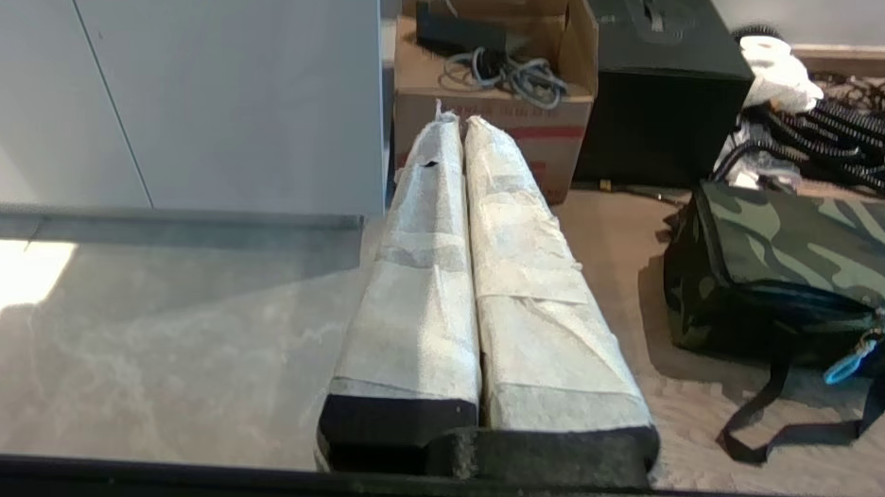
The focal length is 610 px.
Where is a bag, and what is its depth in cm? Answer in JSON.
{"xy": [815, 283], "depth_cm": 74.5}
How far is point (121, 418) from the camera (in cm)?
78.0
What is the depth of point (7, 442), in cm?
75.9
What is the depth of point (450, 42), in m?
0.99
